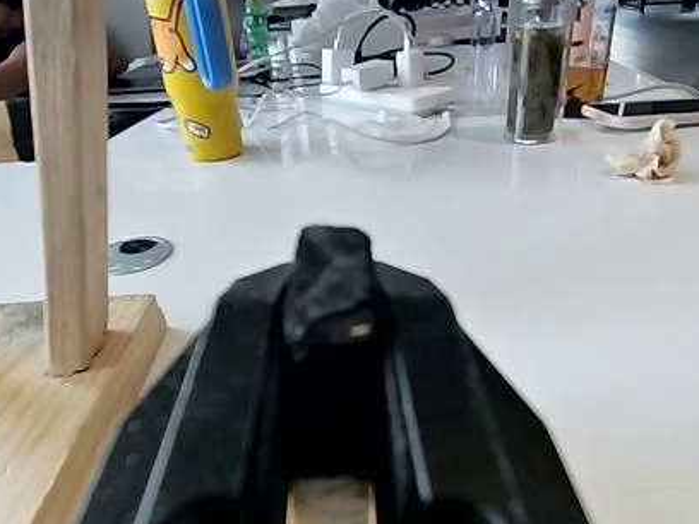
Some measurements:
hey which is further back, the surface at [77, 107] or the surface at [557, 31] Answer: the surface at [557, 31]
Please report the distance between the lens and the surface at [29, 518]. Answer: 16.5 centimetres
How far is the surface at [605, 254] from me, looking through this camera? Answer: 34.7 centimetres
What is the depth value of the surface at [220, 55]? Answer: 51.7 centimetres
